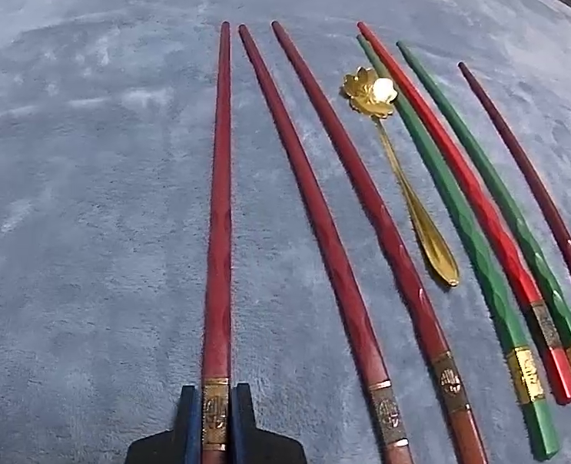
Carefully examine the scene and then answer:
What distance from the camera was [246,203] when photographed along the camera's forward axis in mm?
168

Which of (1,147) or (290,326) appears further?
(1,147)

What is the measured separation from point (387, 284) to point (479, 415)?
5.4cm

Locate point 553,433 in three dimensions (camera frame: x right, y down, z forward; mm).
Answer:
(94, 64, 132)

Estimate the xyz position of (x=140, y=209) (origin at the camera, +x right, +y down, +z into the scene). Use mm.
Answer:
(-49, -8, 156)

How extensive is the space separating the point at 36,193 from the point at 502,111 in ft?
0.82

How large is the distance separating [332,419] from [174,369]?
0.05m

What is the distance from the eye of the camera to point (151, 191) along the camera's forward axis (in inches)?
6.38

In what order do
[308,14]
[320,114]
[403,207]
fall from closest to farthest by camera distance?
[403,207] < [320,114] < [308,14]

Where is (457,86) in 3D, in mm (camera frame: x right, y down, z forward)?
(105, -88, 262)

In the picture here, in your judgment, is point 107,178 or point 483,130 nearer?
point 107,178

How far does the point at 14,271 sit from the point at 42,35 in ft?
0.51

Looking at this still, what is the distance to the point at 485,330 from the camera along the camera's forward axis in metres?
0.16

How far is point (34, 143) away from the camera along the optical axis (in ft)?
0.55

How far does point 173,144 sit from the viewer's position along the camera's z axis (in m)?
0.18

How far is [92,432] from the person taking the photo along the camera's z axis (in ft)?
0.36

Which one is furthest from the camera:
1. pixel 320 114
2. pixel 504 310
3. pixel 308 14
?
pixel 308 14

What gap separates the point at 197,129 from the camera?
18.7cm

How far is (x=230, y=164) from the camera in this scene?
178mm

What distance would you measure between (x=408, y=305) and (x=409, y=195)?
5.3 cm

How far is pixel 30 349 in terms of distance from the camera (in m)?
0.12

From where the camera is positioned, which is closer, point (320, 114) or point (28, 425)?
point (28, 425)

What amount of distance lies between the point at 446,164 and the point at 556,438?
12.8 centimetres
